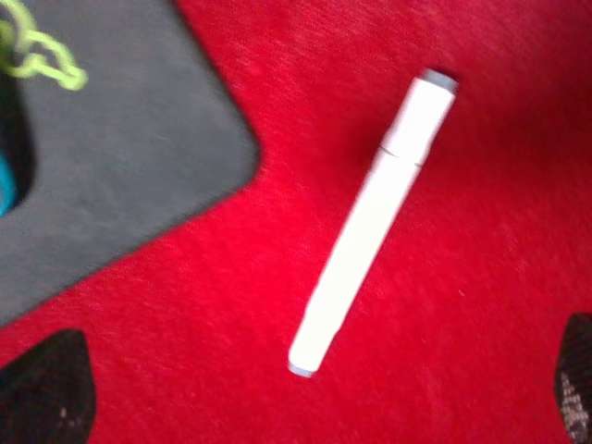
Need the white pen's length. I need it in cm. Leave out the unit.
15.2

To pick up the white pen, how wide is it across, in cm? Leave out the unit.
1.9

